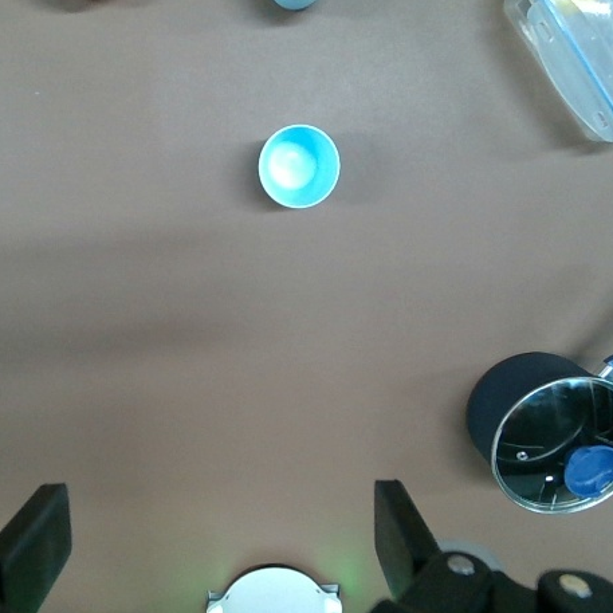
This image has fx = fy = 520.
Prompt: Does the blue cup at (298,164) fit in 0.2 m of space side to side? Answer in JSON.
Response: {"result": true}

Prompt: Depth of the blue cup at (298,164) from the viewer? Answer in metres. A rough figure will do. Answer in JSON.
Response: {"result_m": 0.55}

